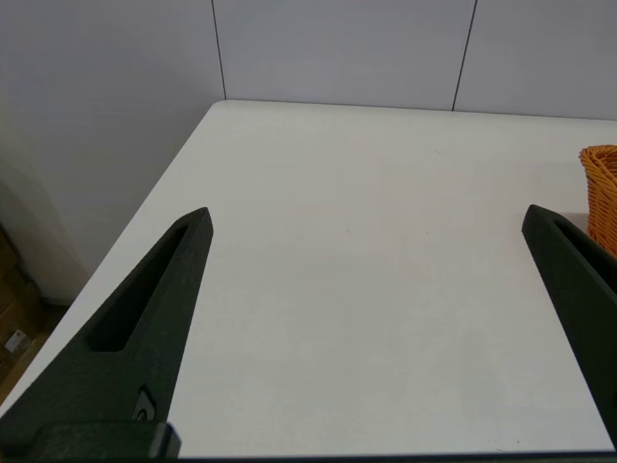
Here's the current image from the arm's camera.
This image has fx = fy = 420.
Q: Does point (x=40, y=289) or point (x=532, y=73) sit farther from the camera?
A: Point (x=40, y=289).
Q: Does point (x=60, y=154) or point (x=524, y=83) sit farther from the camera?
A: Point (x=60, y=154).
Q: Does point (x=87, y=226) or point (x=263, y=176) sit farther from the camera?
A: Point (x=87, y=226).
